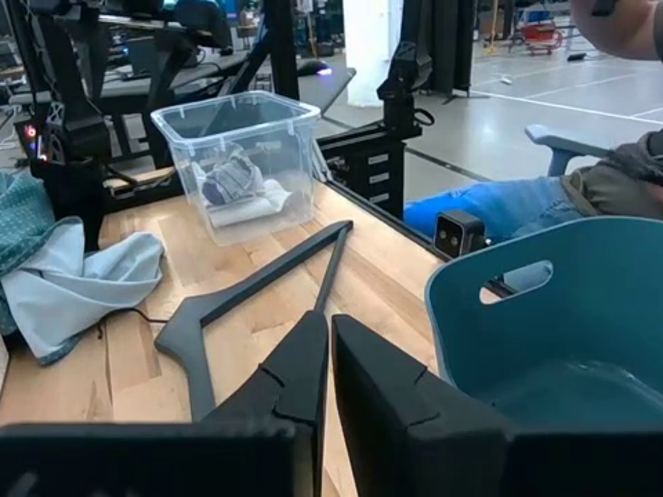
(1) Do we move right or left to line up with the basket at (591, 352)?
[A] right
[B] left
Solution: [A] right
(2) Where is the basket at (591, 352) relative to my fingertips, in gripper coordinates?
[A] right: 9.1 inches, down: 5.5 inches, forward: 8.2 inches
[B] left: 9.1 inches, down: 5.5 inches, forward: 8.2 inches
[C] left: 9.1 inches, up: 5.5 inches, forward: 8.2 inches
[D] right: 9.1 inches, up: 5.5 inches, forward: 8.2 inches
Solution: [A] right: 9.1 inches, down: 5.5 inches, forward: 8.2 inches
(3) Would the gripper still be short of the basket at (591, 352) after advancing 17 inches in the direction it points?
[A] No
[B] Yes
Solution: [A] No
